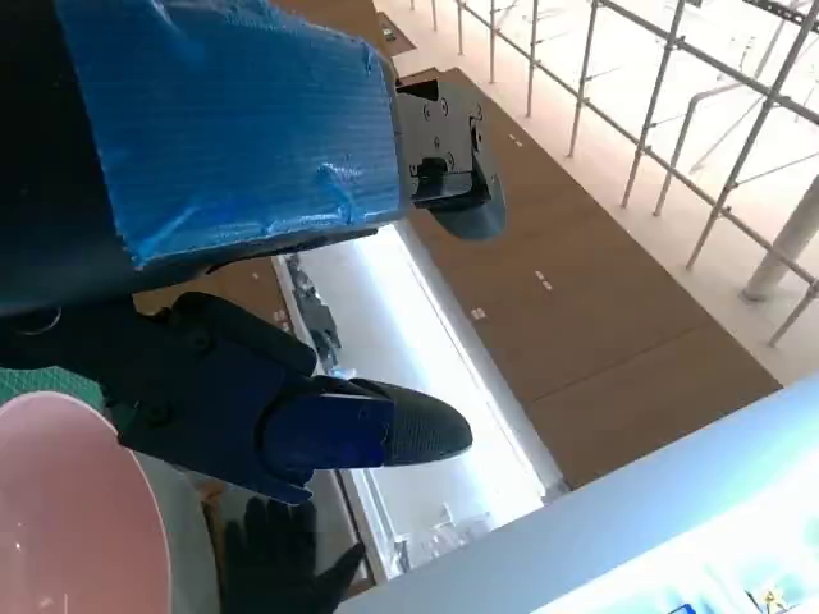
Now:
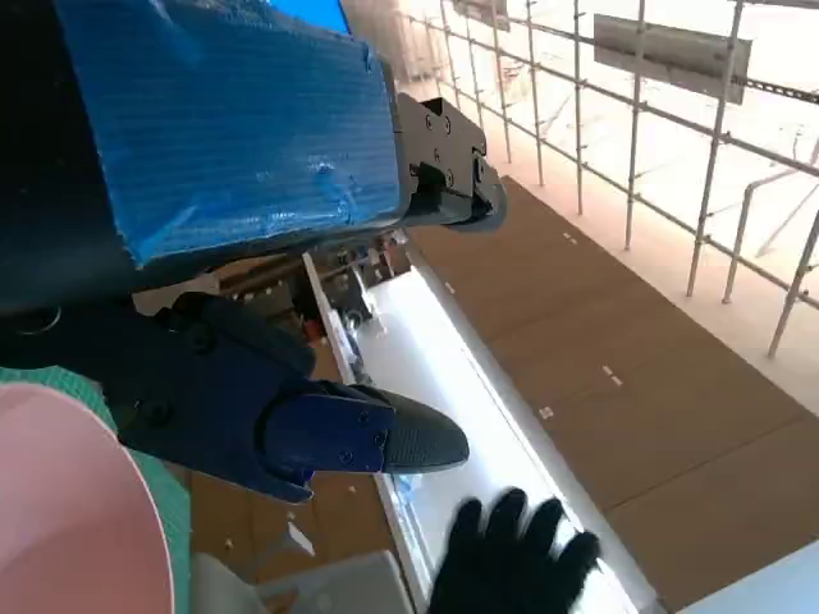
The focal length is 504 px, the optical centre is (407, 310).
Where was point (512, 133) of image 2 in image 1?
[465, 20]
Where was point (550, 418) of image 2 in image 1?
[482, 319]
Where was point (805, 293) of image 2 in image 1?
[728, 209]
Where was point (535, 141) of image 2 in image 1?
[489, 31]
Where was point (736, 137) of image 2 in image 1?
[689, 43]
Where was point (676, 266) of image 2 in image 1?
[614, 176]
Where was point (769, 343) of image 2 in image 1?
[689, 255]
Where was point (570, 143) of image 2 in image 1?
[524, 37]
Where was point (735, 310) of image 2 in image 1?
[663, 222]
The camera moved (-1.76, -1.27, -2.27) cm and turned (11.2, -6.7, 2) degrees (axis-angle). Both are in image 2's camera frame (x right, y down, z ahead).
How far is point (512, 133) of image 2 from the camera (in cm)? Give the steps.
In image 1: (465, 20)
Lens distortion: small
With the camera's turn undone = (465, 20) rotated by (-11.2, 6.7, -2) degrees = (510, 133)
Shift in x = 510 - 512 = -2 px, too small to triangulate
Depth: about 465.0 cm
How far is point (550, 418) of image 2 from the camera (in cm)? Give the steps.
In image 1: (482, 319)
Lens distortion: small
With the camera's turn undone = (482, 319) rotated by (-11.2, 6.7, -2) degrees = (548, 417)
Shift in x = 548 - 550 = -2 px, too small to triangulate
Depth: about 216.8 cm
